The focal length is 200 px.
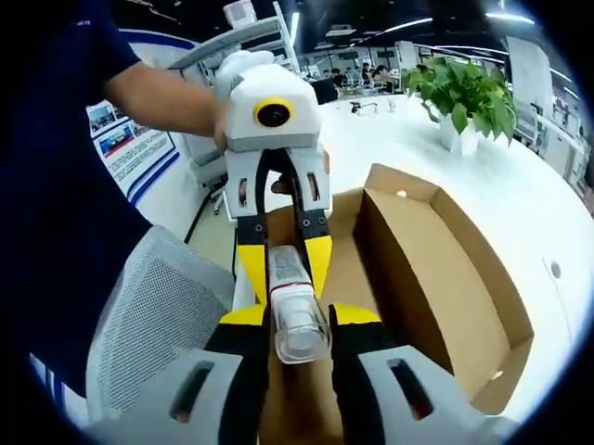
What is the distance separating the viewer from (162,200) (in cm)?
148.5

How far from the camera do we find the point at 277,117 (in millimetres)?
120

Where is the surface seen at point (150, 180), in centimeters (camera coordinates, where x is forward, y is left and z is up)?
(135.2, 130.4, 34.3)

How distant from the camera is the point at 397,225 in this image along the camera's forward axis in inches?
8.20

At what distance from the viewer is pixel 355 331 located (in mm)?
72

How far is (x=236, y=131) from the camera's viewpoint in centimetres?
13.0

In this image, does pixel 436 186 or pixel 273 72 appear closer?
pixel 273 72

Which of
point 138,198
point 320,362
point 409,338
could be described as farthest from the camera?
point 138,198

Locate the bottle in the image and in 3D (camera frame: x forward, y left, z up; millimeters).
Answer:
[289,278], at (120, 6, -38)

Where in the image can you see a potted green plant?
(464, 93)

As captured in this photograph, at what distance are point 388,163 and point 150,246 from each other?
0.55 metres

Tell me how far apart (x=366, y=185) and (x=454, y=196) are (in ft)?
0.78

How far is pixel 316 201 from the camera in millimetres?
154

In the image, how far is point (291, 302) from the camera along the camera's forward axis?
98mm

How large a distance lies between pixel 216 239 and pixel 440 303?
70.71 inches

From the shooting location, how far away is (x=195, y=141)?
1.81 metres

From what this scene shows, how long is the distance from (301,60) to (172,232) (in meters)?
5.58

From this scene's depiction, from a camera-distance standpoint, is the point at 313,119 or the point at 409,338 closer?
the point at 313,119

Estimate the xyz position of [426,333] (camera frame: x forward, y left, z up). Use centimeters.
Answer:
(12.5, -11.6, -10.3)
